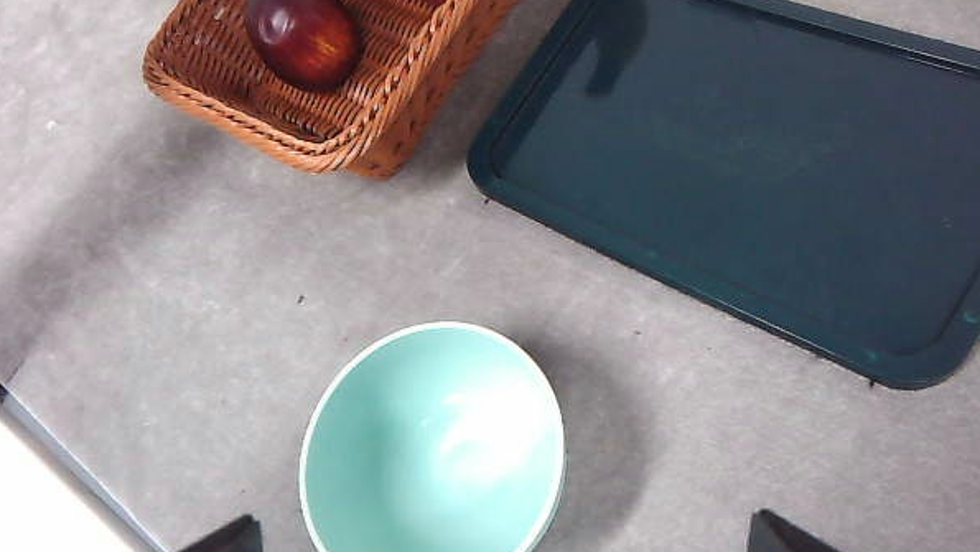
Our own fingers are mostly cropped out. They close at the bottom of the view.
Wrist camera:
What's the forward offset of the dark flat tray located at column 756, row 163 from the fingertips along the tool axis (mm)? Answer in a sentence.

Depth-wise, along the approach, the dark flat tray located at column 756, row 163 lies in front of the fingers by 272 mm.

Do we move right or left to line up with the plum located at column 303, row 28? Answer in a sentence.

The plum located at column 303, row 28 is positioned to the gripper's left.

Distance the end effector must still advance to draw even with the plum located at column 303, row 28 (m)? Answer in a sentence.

Only counting the approach direction, the plum located at column 303, row 28 is forward of the fingertip plane by 0.363 m.

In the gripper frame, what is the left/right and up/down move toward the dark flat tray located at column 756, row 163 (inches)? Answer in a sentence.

Aligning the claw with the dark flat tray located at column 756, row 163 in the end effector's frame takes 4.8 in to the right and 1.1 in up.

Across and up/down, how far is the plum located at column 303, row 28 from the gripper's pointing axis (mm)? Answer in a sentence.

In the tool frame, pointing the fingers straight at the plum located at column 303, row 28 calls for a shift of 116 mm to the left and 94 mm up.

